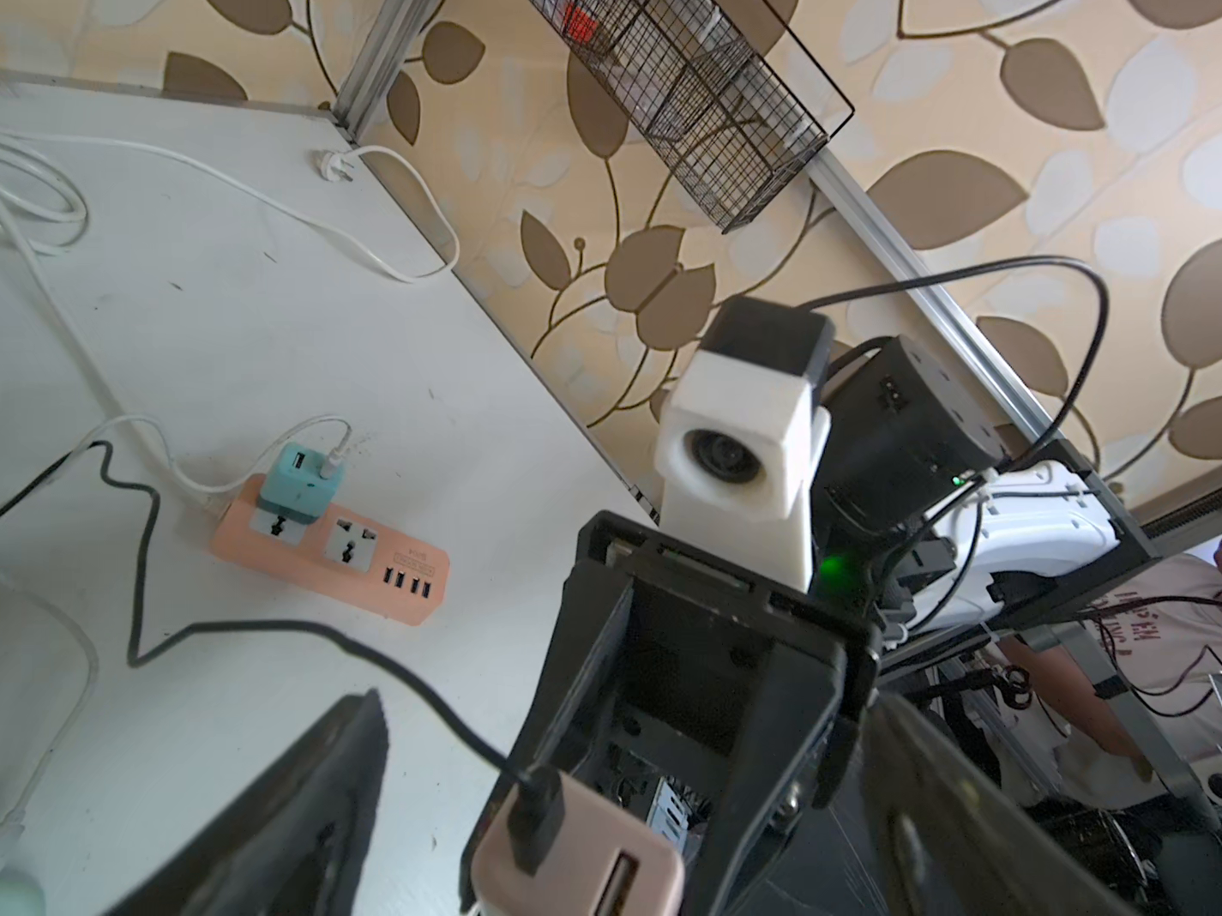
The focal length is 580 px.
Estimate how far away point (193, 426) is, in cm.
42.2
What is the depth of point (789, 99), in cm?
59.7
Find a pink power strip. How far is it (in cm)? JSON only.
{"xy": [342, 557], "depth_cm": 41.2}
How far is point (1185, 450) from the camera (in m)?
0.58
